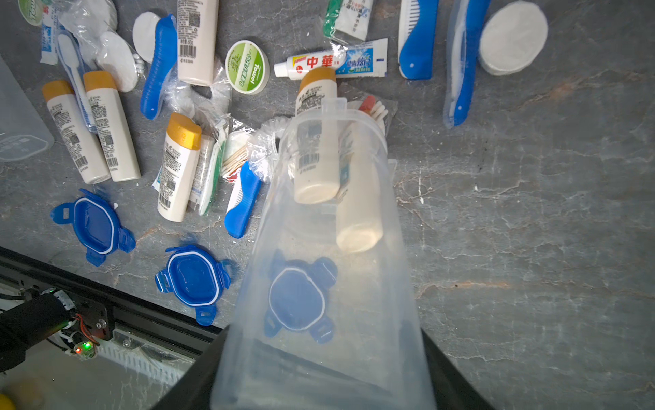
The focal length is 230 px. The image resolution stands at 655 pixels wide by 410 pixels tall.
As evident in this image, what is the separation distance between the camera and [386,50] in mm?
210

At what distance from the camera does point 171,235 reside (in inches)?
12.51

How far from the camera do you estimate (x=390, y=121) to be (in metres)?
0.224

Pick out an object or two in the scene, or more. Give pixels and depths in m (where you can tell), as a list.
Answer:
- toothpaste tube [333, 61]: 0.212 m
- clear jar [330, 255]

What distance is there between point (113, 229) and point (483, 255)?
1.547 ft

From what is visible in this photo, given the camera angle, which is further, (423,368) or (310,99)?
(310,99)

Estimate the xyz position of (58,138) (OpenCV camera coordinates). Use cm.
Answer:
(-37.5, -8.8, 32.7)

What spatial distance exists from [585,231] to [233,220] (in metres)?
0.351

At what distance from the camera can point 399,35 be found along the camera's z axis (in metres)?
0.203

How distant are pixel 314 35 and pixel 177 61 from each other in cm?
14.0

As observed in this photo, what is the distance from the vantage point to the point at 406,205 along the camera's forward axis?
0.236 metres

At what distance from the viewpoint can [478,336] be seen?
0.812 ft

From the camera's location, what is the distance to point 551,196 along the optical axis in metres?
0.205

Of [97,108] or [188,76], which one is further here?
[97,108]

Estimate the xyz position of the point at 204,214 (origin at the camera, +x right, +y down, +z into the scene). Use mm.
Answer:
(-142, 11, 278)

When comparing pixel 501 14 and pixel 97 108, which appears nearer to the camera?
pixel 501 14

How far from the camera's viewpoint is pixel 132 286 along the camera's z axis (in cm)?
35.9

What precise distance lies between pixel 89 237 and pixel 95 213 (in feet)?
0.151
